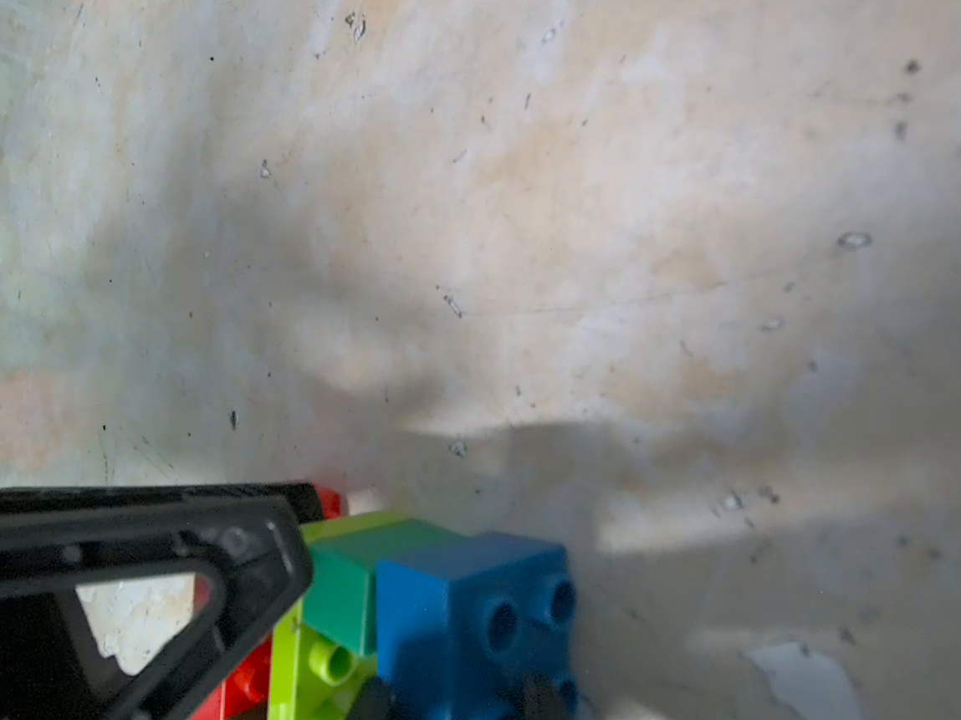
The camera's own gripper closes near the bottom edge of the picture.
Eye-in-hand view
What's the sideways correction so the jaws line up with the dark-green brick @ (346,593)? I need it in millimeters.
left: 18 mm
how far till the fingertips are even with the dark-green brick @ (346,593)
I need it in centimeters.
1.4 cm
